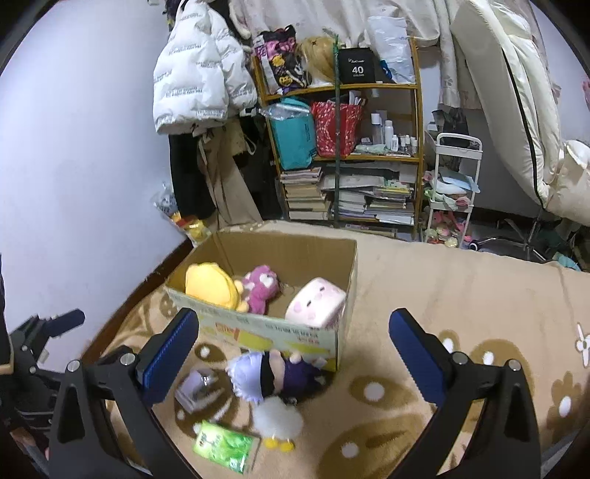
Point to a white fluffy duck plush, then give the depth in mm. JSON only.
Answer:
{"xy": [278, 424], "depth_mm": 187}

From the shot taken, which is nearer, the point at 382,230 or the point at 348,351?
the point at 348,351

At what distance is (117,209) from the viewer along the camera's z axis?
86.9 centimetres

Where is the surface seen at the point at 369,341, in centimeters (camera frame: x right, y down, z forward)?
(10.7, 13.6, 28.9)

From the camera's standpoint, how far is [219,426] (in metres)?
0.203

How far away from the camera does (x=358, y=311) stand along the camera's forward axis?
1.090ft

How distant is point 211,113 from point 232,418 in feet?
2.803

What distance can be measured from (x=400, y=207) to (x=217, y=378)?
1.042m

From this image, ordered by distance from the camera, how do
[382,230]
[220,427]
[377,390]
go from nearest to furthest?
[220,427] < [377,390] < [382,230]

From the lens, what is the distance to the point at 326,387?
247 millimetres

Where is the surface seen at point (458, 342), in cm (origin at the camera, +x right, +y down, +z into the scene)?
(23.8, 14.2, 24.2)

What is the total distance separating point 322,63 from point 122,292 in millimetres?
1470

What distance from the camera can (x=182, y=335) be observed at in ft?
0.282

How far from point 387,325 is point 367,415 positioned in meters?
0.138

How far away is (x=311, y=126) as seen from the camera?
884 mm

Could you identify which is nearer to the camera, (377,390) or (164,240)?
(377,390)

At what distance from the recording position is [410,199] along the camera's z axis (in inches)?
38.28

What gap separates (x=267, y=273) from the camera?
365 millimetres
